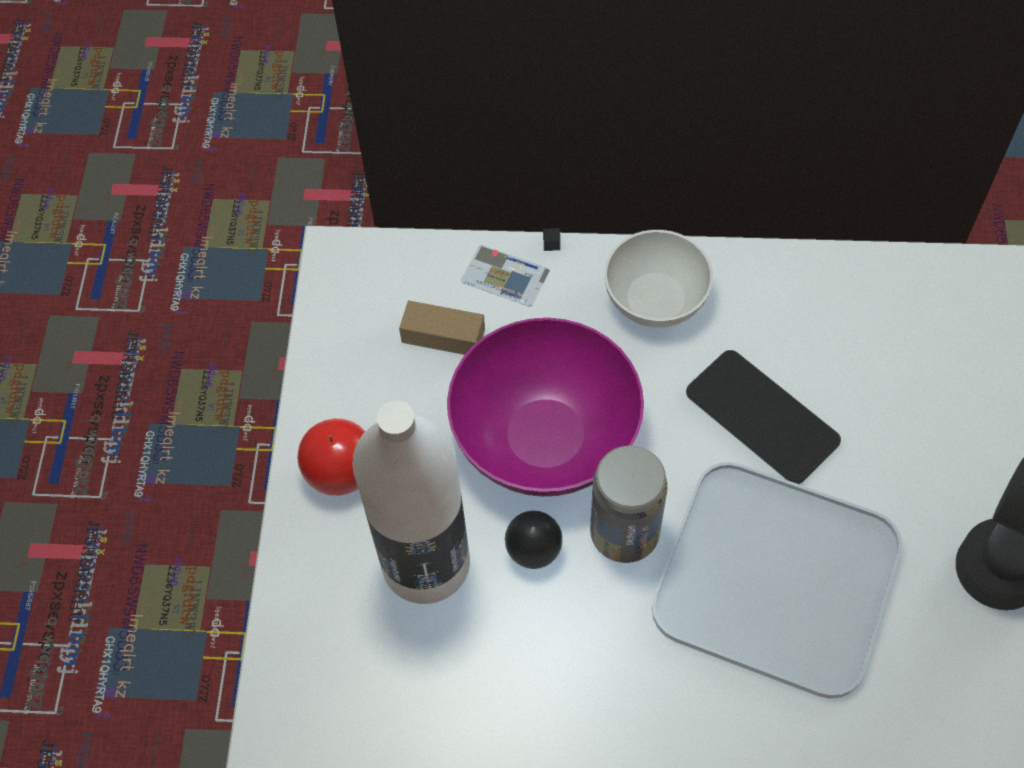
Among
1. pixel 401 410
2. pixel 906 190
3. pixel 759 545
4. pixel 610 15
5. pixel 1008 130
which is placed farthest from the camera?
pixel 906 190

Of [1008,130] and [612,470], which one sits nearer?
[612,470]

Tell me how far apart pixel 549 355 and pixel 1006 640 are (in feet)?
1.73

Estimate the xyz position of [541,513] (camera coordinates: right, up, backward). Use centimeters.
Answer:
(2.9, -12.6, -138.5)

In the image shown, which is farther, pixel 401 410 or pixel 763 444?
pixel 763 444

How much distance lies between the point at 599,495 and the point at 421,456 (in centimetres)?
21.8

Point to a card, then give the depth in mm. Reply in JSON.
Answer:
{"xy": [505, 275], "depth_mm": 1574}

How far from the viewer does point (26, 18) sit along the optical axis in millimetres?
2718

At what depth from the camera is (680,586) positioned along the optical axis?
4.568ft

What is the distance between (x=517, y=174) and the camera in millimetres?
2085

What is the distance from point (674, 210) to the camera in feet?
7.03

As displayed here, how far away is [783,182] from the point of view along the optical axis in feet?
6.79

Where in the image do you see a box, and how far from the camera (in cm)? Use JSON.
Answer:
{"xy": [441, 327], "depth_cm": 150.8}

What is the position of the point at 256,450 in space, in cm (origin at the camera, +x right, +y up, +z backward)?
(-40.5, -10.5, -226.2)

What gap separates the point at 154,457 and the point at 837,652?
1.27 m

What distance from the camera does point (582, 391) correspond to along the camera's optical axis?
1.49 metres

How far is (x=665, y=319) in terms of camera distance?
4.873ft

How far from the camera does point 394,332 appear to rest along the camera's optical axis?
5.064ft

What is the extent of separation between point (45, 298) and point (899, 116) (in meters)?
1.41
